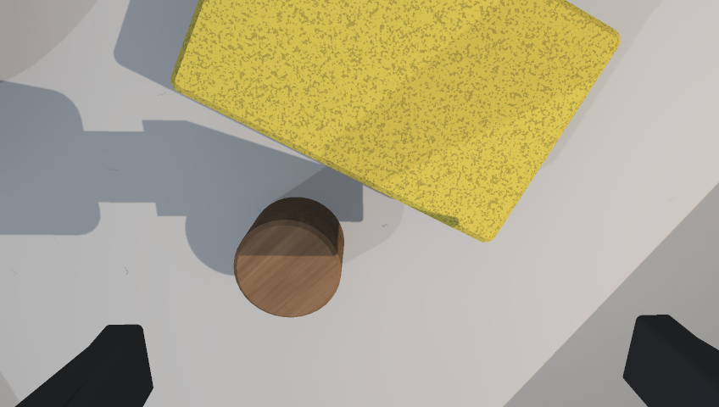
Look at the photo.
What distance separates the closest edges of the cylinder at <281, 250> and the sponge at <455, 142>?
2cm

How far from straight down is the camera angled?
18 deg

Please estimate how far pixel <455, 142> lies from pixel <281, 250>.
6cm

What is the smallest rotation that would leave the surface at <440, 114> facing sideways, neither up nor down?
90 deg

